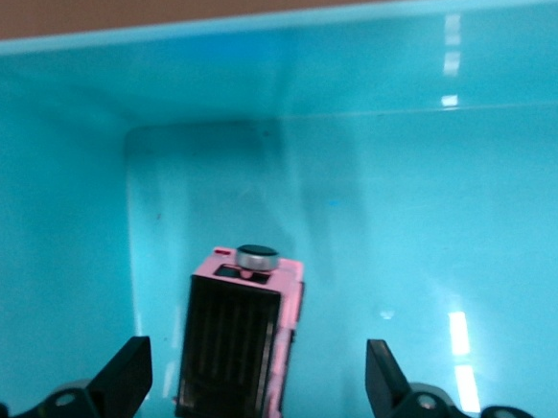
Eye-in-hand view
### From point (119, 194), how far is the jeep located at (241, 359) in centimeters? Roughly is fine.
~13 centimetres

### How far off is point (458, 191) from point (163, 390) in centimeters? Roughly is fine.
~21 centimetres

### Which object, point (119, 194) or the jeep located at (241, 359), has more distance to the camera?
point (119, 194)

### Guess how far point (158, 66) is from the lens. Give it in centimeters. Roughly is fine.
~14 centimetres

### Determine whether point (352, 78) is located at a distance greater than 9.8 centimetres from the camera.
yes

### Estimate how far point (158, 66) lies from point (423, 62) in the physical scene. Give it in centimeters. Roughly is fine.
~10 centimetres

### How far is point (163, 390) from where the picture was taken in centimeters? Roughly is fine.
~23 centimetres

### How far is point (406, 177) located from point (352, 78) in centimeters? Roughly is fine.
~7 centimetres

